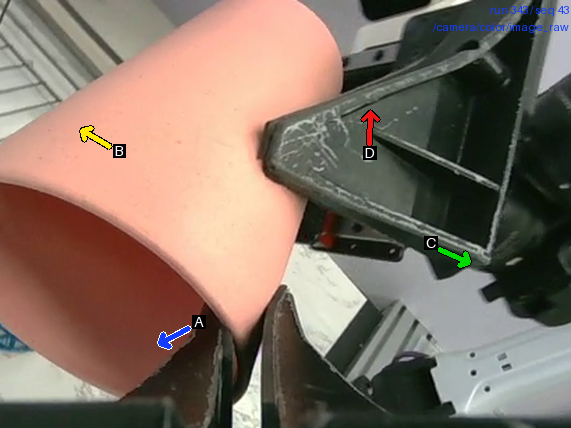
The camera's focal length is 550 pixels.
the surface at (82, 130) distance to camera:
117 mm.
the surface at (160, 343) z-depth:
163 mm.
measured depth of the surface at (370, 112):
155 mm.
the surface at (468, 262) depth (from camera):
170 mm.
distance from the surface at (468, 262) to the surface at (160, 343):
97 mm.
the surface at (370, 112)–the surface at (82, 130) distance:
78 mm.
